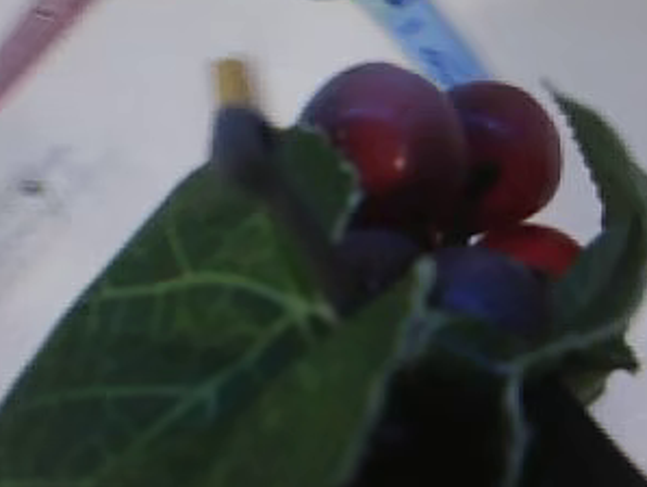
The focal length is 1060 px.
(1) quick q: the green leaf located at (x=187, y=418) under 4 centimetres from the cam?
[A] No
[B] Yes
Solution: A
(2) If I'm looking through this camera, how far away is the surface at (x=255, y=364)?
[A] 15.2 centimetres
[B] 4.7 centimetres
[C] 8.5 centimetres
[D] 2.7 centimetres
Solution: C
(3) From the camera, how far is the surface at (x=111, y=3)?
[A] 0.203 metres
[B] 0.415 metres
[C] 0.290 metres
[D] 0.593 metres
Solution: B
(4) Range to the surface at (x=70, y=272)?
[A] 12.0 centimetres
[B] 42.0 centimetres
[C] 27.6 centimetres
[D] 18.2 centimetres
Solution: B
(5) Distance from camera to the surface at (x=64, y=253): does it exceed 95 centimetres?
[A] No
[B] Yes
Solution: A
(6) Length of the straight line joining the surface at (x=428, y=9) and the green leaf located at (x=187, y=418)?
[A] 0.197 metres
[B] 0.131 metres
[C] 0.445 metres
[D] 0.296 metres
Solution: D
